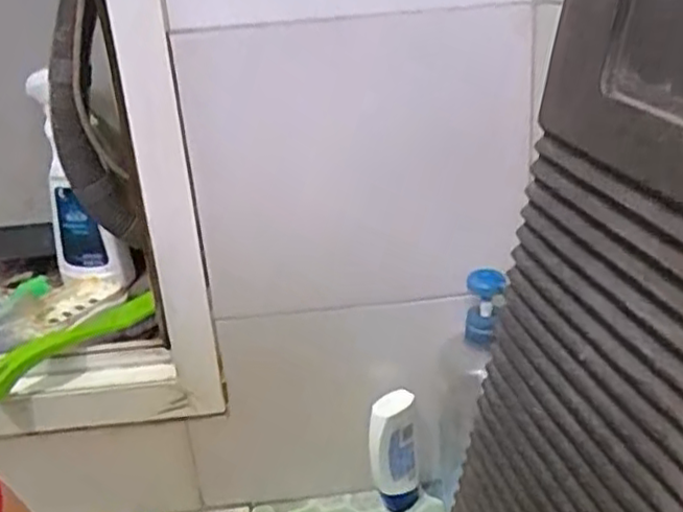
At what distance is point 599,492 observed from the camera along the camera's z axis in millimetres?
350

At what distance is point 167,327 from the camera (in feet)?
2.214

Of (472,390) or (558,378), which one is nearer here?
(558,378)

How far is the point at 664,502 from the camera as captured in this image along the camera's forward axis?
30.3 centimetres

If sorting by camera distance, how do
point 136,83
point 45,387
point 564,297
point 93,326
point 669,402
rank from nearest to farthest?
point 669,402
point 564,297
point 136,83
point 45,387
point 93,326

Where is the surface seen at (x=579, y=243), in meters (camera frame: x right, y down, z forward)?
(0.122, -0.006, 0.368)

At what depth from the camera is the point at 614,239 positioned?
0.341 m

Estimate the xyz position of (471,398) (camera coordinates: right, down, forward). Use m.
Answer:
(0.115, 0.127, 0.635)

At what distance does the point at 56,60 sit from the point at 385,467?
49.6cm

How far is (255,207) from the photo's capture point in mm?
635

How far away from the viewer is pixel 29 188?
0.875 metres

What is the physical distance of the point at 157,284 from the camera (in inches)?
26.11

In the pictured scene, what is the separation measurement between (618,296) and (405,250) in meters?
0.326

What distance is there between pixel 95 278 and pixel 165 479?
0.273 m

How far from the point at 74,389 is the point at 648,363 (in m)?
0.553

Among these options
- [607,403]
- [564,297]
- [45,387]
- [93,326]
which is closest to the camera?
[607,403]

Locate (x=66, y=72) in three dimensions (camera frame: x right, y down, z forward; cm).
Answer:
(-26.0, -17.3, 67.5)

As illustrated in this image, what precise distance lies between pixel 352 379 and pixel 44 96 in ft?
1.512

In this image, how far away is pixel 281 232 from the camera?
65.1cm

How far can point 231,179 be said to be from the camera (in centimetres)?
61.4

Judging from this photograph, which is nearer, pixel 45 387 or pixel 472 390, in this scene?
pixel 472 390

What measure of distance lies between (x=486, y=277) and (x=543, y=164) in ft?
0.649

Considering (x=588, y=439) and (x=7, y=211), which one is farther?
(x=7, y=211)
